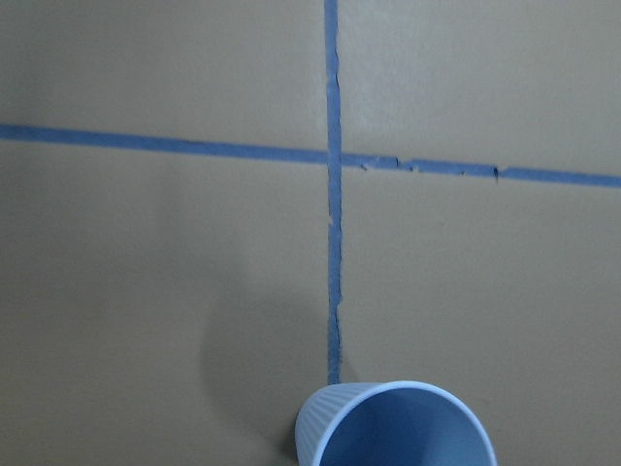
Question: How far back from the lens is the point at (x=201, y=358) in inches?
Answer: 10.9

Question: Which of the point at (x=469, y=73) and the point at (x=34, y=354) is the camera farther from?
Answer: point at (x=469, y=73)

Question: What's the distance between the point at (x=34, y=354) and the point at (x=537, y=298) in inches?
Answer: 13.1

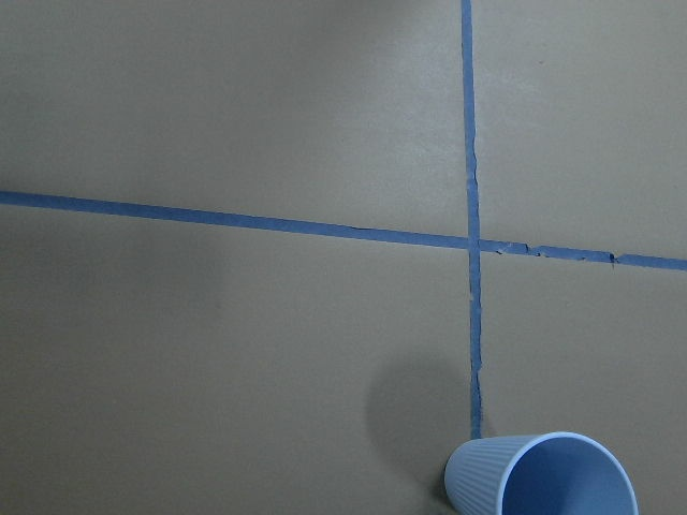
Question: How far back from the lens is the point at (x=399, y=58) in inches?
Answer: 17.4

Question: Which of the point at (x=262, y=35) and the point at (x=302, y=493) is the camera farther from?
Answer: point at (x=262, y=35)

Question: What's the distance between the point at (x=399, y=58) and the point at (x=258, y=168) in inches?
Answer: 6.5

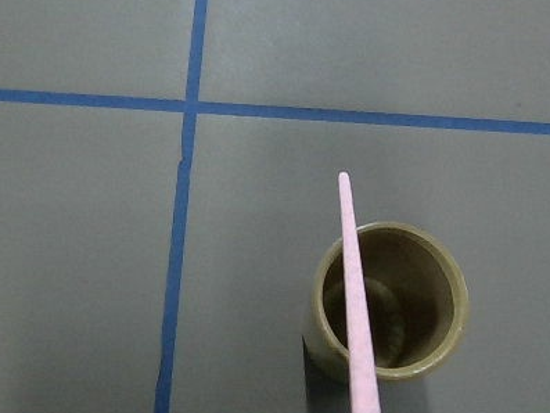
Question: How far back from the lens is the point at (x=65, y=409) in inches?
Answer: 17.4

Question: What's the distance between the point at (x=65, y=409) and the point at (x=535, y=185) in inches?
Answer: 15.0

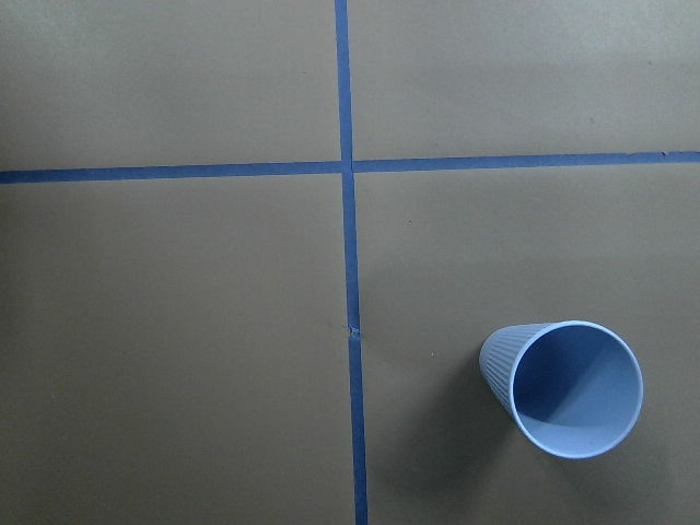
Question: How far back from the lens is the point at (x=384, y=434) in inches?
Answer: 15.8

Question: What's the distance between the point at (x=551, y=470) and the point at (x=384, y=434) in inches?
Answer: 5.4

